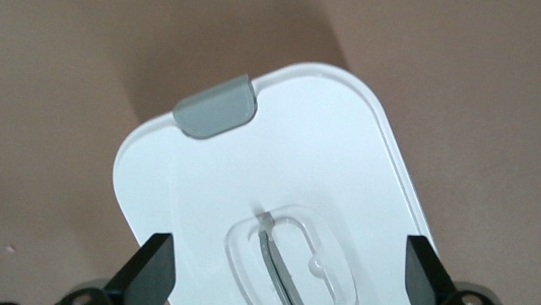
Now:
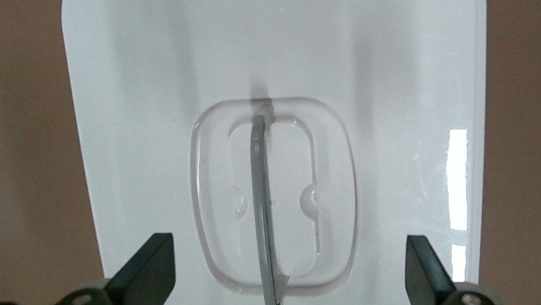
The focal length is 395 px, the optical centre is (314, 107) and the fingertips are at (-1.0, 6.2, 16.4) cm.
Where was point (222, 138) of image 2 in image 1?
[245, 244]
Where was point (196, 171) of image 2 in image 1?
[235, 268]
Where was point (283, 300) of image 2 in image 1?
out of view
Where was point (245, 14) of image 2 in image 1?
[232, 167]
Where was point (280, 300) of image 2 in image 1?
out of view
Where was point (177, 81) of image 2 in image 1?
[203, 219]
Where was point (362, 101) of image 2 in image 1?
[326, 196]
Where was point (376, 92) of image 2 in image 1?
[332, 188]
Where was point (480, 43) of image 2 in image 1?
[388, 137]
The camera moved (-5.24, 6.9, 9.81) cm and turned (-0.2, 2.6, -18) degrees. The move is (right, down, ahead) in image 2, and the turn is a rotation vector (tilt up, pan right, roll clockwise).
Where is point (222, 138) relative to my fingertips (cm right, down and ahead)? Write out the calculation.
Match in image 1: (245, 244)
Lens distortion: small
Without the rotation = (245, 244) rotated by (0.2, -2.6, 18) degrees = (187, 213)
Parallax in y = 213 - 138 = 75 px
Pixels from centre = 213 - 107 = 106 px
Depth = (focal length · move down - pixels from centre · move ahead) / parallax = (395 · 6.9 - 106 · 9.81) / 75 = (2725.5 - 1039.86) / 75 = 1685.64 / 75 = 22.5 cm
Right of the camera = (x - centre x) · depth / focal length = (222 - 314) · 22.5 / 395 = -5.2 cm
Down from the camera = (y - centre y) · depth / focal length = (138 - 107) · 22.5 / 395 = 1.8 cm
From the fingertips = (right, down, depth) - fingertips = (-5.2, 1.8, 22.5) - (-1.0, 6.2, 16.4) = (-4.2, -4.4, 6.1) cm
Between the fingers? no
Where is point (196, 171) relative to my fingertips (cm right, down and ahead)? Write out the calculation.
Match in image 1: (235, 268)
Lens distortion: small
Without the rotation = (235, 268) rotated by (0.2, -2.6, 18) degrees = (170, 233)
Parallax in y = 233 - 171 = 62 px
Pixels from centre = 233 - 107 = 126 px
Depth = (focal length · move down - pixels from centre · move ahead) / parallax = (395 · 6.9 - 126 · 9.81) / 62 = (2725.5 - 1236.06) / 62 = 1489.44 / 62 = 24.0 cm
Right of the camera = (x - centre x) · depth / focal length = (196 - 314) · 24.0 / 395 = -7.2 cm
Down from the camera = (y - centre y) · depth / focal length = (171 - 107) · 24.0 / 395 = 3.9 cm
From the fingertips = (right, down, depth) - fingertips = (-7.2, 3.9, 24.0) - (-1.0, 6.2, 16.4) = (-6.2, -2.3, 7.6) cm
Between the fingers? no
